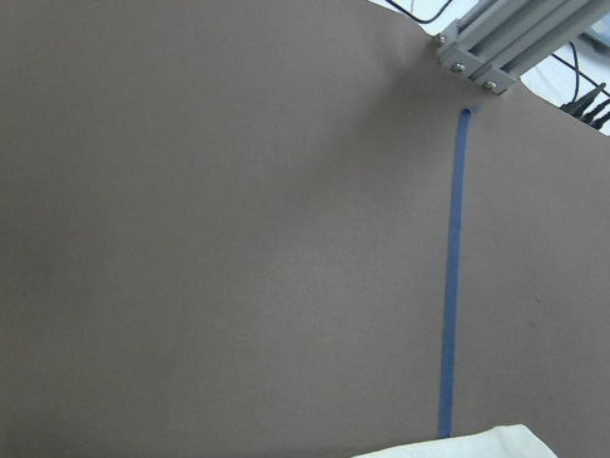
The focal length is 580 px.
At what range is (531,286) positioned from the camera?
438 mm

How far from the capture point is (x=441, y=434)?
0.356m

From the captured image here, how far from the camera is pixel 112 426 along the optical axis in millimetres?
268

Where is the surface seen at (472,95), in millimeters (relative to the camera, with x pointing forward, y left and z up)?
(483, -137, 108)

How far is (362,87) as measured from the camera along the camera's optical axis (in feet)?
1.400

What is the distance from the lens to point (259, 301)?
327mm

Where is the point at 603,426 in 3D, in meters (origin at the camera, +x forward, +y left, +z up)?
(0.424, -0.209, -0.138)

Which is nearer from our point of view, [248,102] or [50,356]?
[50,356]

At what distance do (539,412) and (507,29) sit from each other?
0.270 meters

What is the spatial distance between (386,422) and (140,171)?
0.656ft

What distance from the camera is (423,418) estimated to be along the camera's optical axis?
1.162 ft

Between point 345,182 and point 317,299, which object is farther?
point 345,182

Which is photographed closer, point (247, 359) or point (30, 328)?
point (30, 328)

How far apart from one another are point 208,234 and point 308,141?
0.102 m

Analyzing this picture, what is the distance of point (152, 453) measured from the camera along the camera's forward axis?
0.893 ft

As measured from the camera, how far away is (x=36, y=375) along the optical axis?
0.850ft

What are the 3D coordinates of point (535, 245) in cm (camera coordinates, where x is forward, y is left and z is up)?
(45.6, -17.5, -1.2)

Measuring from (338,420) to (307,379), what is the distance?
0.093 ft

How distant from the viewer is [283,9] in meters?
0.416

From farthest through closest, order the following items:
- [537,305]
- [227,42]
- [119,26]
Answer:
[537,305]
[227,42]
[119,26]

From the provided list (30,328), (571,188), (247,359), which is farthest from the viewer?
(571,188)

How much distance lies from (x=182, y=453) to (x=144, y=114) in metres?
0.186

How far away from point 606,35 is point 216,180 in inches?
26.64
